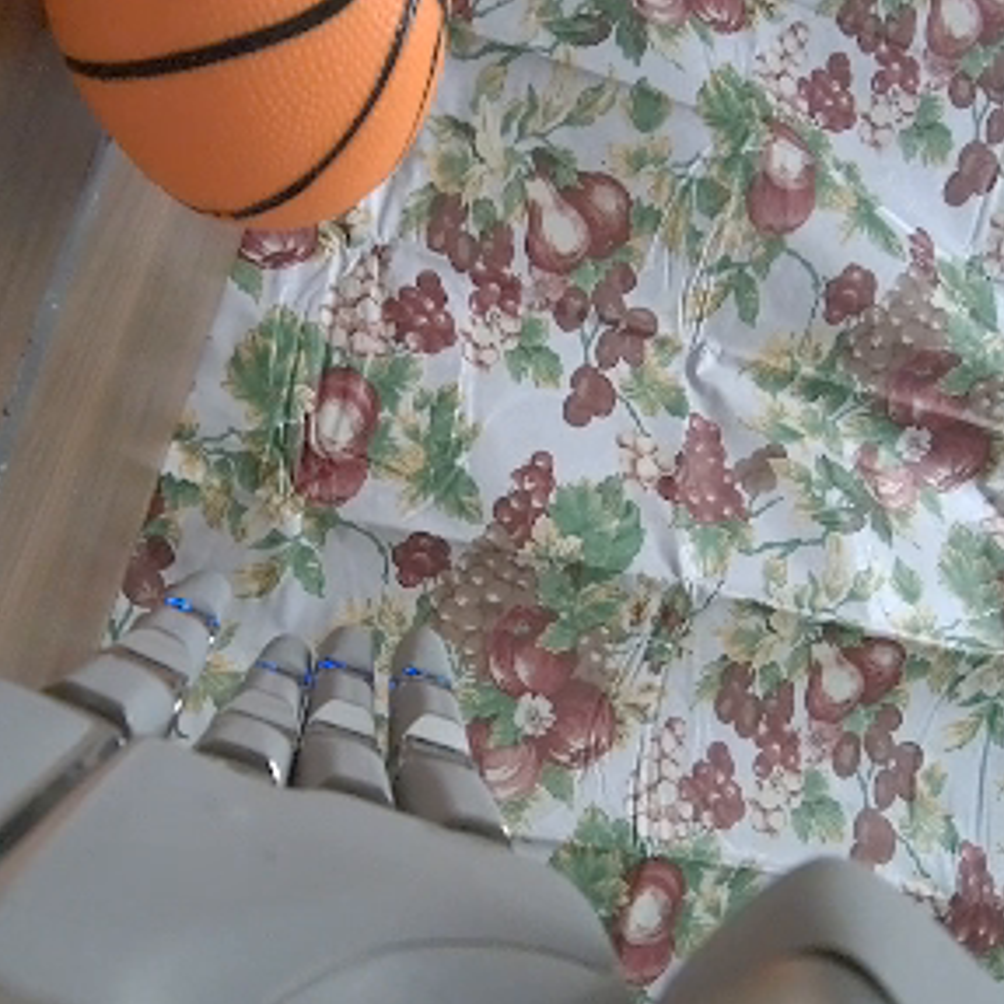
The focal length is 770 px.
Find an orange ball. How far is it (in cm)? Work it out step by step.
Position in the image: (257, 54)
Opposite edges: (82, 87), (432, 87)
Size in pixels = 432 - 82 = 350 px
True size ≈ 9.2 cm
Depth = focal length * true size / size in pixels = 770 * 9.2 / 350 = 20.2 cm
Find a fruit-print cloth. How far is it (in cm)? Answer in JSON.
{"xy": [708, 400], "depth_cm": 64.2}
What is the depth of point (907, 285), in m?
0.632
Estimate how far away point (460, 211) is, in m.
0.599
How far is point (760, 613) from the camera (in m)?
0.613
